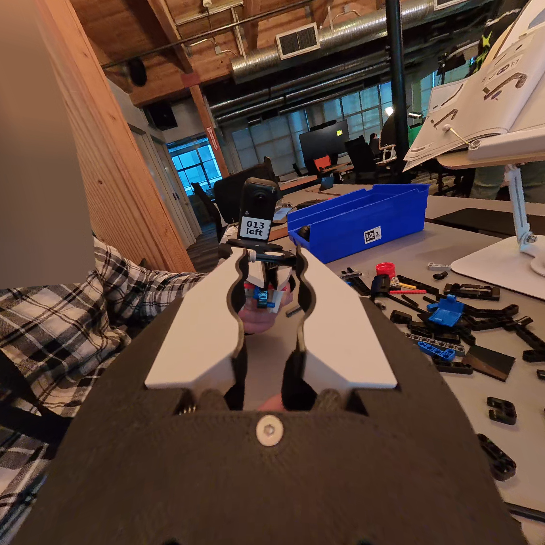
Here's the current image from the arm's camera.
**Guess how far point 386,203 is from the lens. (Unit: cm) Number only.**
49.2

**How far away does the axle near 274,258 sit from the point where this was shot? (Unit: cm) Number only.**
16.4

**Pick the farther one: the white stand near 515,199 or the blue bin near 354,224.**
blue bin

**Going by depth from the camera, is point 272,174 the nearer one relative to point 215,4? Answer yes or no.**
yes

